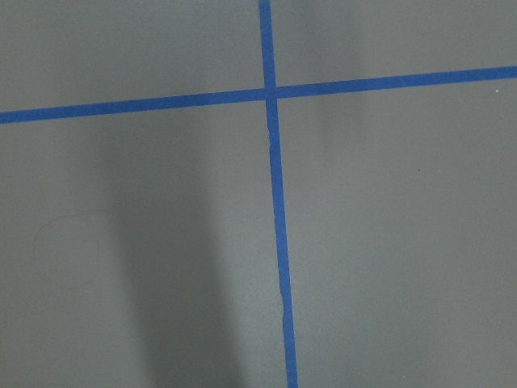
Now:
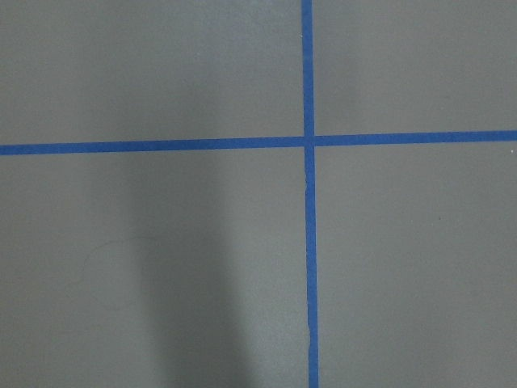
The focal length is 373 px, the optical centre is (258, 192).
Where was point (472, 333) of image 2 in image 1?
[458, 294]
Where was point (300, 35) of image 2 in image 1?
out of view
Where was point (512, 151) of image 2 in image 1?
[498, 92]
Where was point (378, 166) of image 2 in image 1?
[348, 117]
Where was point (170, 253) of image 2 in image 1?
[128, 224]
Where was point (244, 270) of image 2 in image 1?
[208, 238]
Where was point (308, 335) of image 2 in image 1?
[282, 305]
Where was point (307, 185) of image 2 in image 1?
[271, 142]
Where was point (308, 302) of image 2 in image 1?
[280, 270]
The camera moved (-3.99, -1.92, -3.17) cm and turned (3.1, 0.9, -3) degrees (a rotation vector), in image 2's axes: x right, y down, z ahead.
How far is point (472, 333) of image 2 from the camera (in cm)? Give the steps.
In image 1: (458, 294)
Lens distortion: small
Corrected for the turn = (458, 294) rotated by (-3.1, -0.9, 3) degrees = (448, 325)
Shift in x = 448 − 472 = -24 px
Pixels from centre = 448 − 258 = 190 px
Depth = (focal length × move right − pixels from centre × move ahead) / shift = (373 × (-3.99) − 190 × (-3.17)) / (-24) = (-1488.27 − (-602.3)) / (-24) = -885.97 / (-24) = 36.9 cm
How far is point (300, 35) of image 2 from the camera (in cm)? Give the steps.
In image 1: out of view, so can't triangulate
Estimated depth ≈ 36.1 cm
